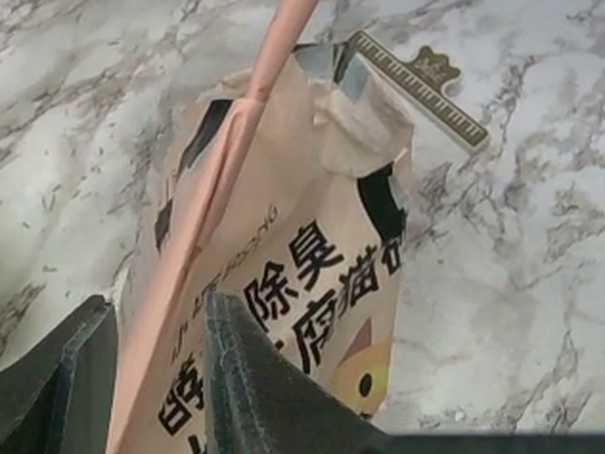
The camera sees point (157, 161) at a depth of 22 inches.
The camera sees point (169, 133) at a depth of 23 inches.
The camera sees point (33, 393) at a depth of 3 inches.
